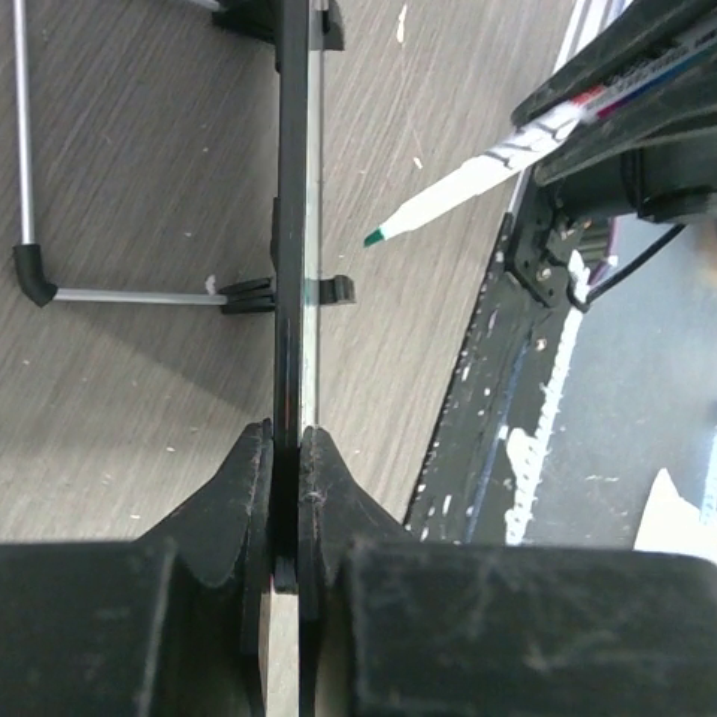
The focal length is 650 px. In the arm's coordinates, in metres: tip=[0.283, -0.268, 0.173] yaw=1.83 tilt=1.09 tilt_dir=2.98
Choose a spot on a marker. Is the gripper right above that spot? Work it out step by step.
Marker: at (496, 165)
Spot straight below the gripper: (56, 425)
Offset right in the picture ≈ 0.064 m
Offset up in the picture ≈ 0.075 m
Picture right, in the arm's axes = (cos(yaw), sin(yaw)) = (cos(1.83), sin(1.83)) = (-0.256, 0.967)
Picture up, in the arm's axes = (-sin(yaw), cos(yaw)) = (-0.967, -0.256)
Move = offset right · picture right + offset up · picture up = 0.064 · (-0.256, 0.967) + 0.075 · (-0.967, -0.256) = (-0.089, 0.043) m
Target = tip + move = (0.283, -0.268) + (-0.089, 0.043) = (0.194, -0.225) m
Distance to move = √((-0.089)² + 0.043²) = 0.099 m
Lined up (within 0.02 m)? 0.099 ≥ 0.02, so no
